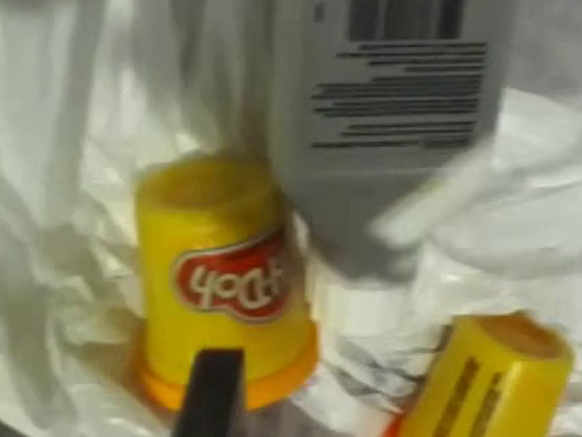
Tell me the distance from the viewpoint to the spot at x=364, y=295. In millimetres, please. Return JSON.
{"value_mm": 293}
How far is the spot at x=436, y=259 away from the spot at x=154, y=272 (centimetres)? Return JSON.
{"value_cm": 8.2}
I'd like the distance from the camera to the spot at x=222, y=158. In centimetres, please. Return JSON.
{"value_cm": 28.5}
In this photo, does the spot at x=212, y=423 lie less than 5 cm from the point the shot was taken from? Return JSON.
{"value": false}
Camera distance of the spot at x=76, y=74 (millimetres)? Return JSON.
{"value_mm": 275}
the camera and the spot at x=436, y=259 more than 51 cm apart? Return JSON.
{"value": false}
